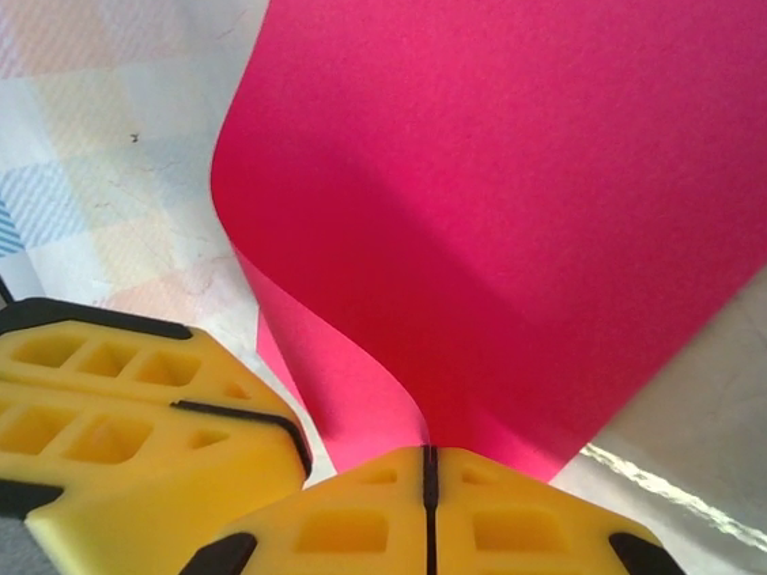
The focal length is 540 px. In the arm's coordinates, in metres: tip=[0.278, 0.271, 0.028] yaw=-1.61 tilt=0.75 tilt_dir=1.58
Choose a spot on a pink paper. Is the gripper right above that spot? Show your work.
Pink paper: at (506, 165)
Spot straight below the gripper: (491, 424)
Error right in the picture ≈ 0.000 m
Error up in the picture ≈ 0.051 m
Picture right, in the arm's axes = (cos(yaw), sin(yaw)) = (cos(-1.61), sin(-1.61)) = (-0.039, -0.999)
Picture up, in the arm's axes = (-sin(yaw), cos(yaw)) = (0.999, -0.039)
Move = error right × picture right + error up × picture up = 0.000 × (-0.039, -0.999) + 0.051 × (0.999, -0.039) = (0.051, -0.002) m
Goal = tip + move = (0.278, 0.271) + (0.051, -0.002) = (0.329, 0.269) m
Length of the move = √(0.051² + (-0.002)²) = 0.051 m
Lined up (within 0.02 m)? 0.051 ≥ 0.02, so no
